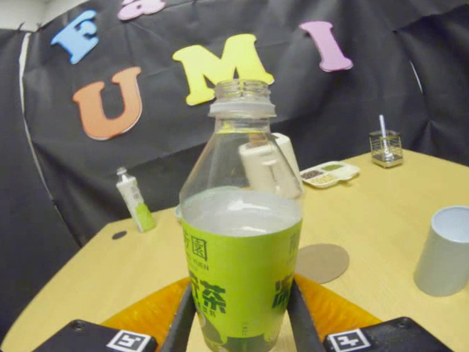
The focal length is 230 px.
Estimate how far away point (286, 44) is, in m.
0.740
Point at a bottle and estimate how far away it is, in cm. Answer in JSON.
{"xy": [241, 192], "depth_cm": 10.2}
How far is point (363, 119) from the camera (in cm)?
82.7
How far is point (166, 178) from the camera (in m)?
0.830
